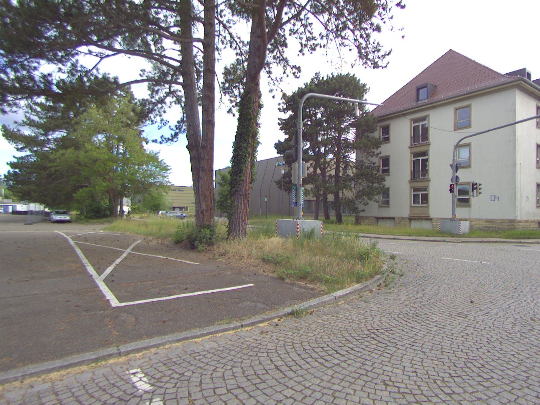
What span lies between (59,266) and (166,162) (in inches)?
1314

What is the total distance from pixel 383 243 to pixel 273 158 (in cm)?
4172

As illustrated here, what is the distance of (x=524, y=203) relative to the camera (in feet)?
96.6

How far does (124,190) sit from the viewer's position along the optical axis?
38.4m

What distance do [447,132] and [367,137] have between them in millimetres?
7317

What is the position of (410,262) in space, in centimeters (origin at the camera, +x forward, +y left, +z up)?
(996, -418, -171)

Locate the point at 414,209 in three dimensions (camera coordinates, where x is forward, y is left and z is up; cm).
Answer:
(3498, -1506, -69)

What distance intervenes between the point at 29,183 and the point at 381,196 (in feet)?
130

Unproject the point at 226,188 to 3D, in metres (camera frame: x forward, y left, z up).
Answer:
(12.06, 1.57, 0.49)

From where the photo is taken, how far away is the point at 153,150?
3696cm

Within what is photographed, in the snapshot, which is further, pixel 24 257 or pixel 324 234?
pixel 324 234

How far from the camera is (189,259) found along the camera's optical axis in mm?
8794

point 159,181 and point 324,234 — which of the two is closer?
point 324,234

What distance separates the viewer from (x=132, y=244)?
1134cm

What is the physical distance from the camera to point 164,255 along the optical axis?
30.1 feet

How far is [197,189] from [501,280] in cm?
929

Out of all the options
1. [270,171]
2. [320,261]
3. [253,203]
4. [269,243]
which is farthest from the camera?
[253,203]

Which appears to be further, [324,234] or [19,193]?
[19,193]

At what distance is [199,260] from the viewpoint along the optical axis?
881 cm

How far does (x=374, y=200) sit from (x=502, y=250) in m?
26.9

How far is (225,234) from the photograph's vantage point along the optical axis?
11895mm

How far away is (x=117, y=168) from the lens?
136 ft

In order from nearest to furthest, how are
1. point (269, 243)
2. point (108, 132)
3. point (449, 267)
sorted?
point (449, 267)
point (269, 243)
point (108, 132)
